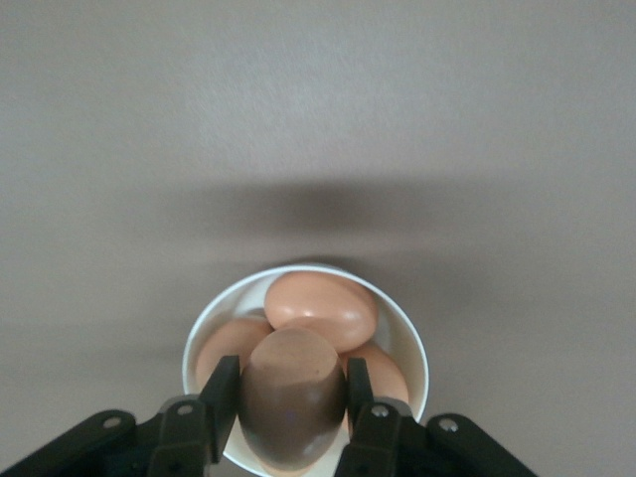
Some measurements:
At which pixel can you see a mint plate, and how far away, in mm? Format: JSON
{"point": null, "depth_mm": null}
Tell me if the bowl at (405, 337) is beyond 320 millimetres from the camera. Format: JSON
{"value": false}
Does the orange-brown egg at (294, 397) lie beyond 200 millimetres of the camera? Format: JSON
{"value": false}
